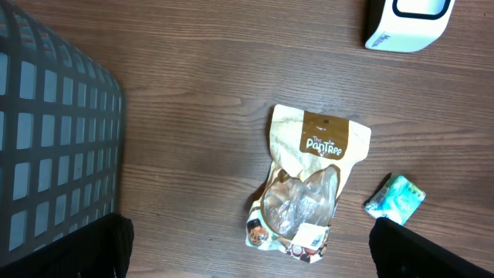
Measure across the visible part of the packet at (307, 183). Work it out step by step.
Physical span: about 21.2 cm
Opposite edges: (291, 255), (324, 116)
Span in pixels = sqrt((324 - 291)^2 + (255 - 116)^2) = 143 px
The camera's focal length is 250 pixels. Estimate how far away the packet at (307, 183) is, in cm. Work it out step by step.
Depth = focal length * physical span / span in pixels = 250 * 21.2 / 143 = 37.1 cm
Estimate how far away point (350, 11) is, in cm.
39.2
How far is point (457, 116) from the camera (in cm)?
40.0
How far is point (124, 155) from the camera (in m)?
0.392
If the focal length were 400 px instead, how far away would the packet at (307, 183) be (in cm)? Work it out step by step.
Depth = focal length * physical span / span in pixels = 400 * 21.2 / 143 = 59.3 cm
